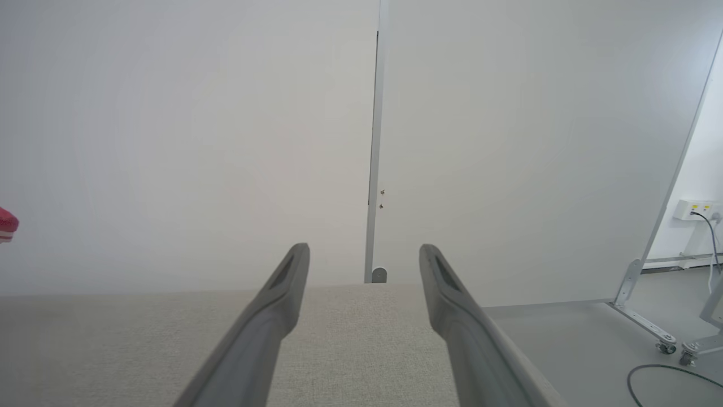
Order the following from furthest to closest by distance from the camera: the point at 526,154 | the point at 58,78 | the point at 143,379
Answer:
the point at 526,154, the point at 58,78, the point at 143,379

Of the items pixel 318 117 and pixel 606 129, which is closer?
pixel 318 117

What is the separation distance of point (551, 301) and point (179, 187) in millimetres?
1087

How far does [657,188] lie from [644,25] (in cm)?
46.7

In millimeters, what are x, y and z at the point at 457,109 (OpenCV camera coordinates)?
(219, -266, 644)

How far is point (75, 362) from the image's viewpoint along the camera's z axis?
286 millimetres

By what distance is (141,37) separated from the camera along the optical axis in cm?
47.6

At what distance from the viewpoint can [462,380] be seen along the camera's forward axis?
0.069 meters

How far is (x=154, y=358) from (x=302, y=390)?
6.82 inches

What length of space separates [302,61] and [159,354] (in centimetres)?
53.0

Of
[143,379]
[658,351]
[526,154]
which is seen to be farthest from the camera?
[658,351]

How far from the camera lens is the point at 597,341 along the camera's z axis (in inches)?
34.33

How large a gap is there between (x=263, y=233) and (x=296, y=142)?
215 millimetres

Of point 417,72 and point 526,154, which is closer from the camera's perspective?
point 417,72

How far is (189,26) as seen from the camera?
1.591 feet

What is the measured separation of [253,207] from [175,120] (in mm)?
217

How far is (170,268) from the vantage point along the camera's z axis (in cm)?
61.2

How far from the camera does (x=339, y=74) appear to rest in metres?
0.557

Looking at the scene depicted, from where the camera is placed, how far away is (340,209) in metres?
0.645

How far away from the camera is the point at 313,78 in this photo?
550 mm

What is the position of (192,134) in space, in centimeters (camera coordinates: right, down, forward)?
(-33.3, -17.7, 54.0)

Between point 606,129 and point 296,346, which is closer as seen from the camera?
point 296,346

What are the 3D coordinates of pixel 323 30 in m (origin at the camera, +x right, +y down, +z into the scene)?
(-0.075, -0.371, 0.527)
